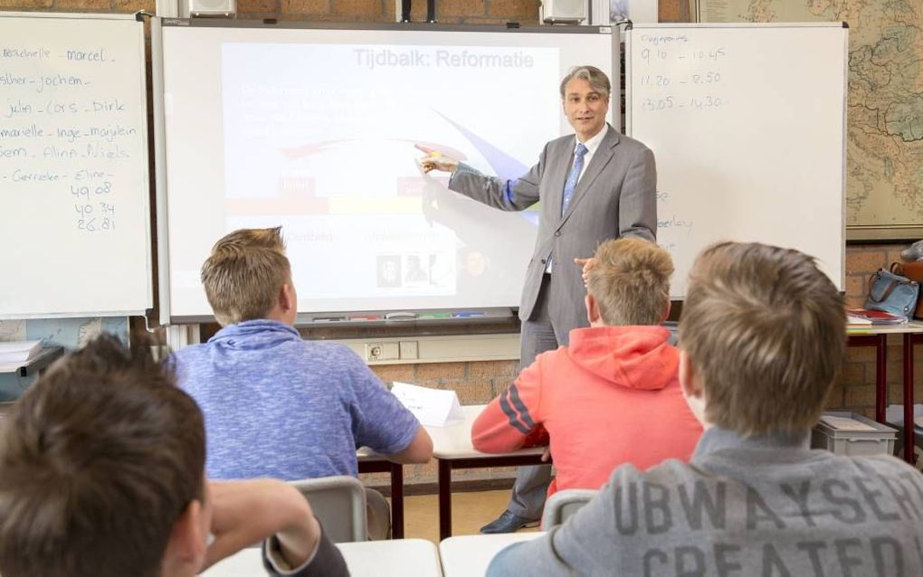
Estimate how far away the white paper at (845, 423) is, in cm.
328.7
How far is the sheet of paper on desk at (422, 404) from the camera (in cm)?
206.8
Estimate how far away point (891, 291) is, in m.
3.440
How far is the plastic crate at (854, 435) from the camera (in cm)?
320.3
